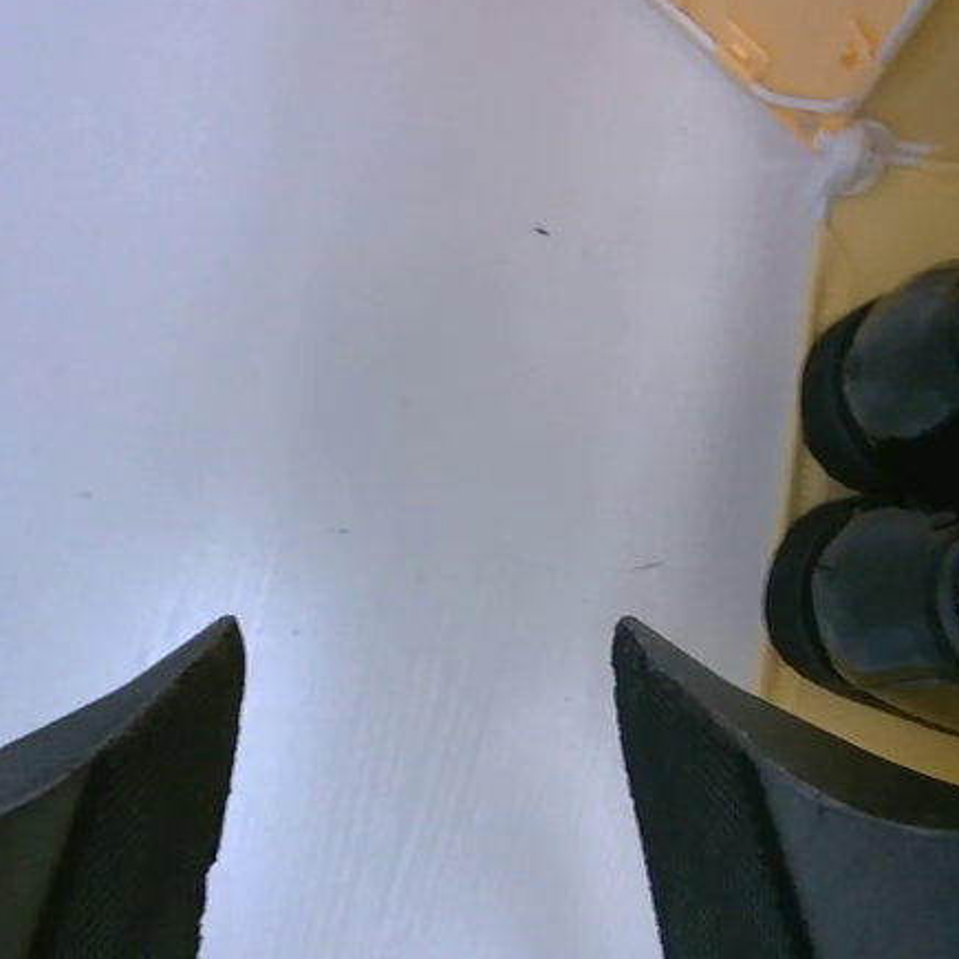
(1) teleop check: sideways distance from claw to the shoe at column 885, row 594? No need to be exact.
Solution: 0.13 m to the right
(2) How far forward is the shoe at column 885, row 594, measured from the fingertips along where the gripper points? No need to be exact.
Solution: around 0.06 m
